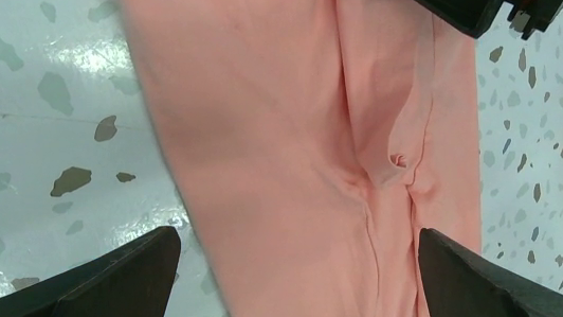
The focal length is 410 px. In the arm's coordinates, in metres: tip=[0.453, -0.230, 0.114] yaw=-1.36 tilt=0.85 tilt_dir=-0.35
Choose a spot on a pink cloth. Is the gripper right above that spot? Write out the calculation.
Pink cloth: pixel (311, 98)
Going straight down, the gripper lands at: (211, 188)
Offset right in the image ≈ 0.066 m
Offset up in the image ≈ 0.050 m
Image right, in the arm's axes = (cos(yaw), sin(yaw)) = (cos(-1.36), sin(-1.36)) = (0.209, -0.978)
Image up, in the arm's axes = (-sin(yaw), cos(yaw)) = (0.978, 0.209)
Move = offset right · image right + offset up · image up = 0.066 · (0.209, -0.978) + 0.050 · (0.978, 0.209) = (0.063, -0.054) m
Target = tip + move = (0.453, -0.230) + (0.063, -0.054) = (0.516, -0.284) m
Length of the move = √(0.063² + (-0.054)²) = 0.083 m
Lined up (within 0.02 m)? 0.083 ≥ 0.02, so no
